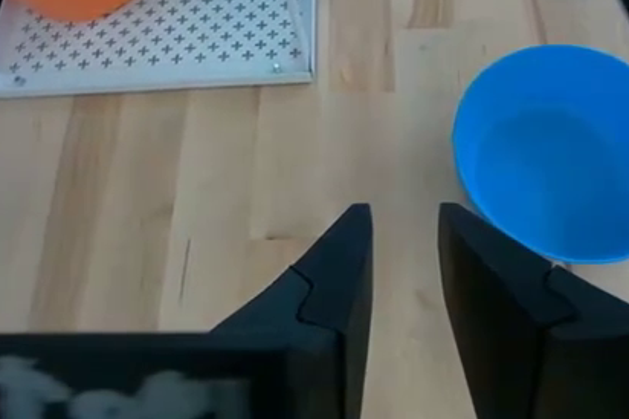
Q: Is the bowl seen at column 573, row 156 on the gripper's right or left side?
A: right
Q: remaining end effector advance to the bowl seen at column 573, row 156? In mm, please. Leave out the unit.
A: 177
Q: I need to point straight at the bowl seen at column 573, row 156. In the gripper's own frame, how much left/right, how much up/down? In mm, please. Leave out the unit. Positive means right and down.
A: [111, 53]
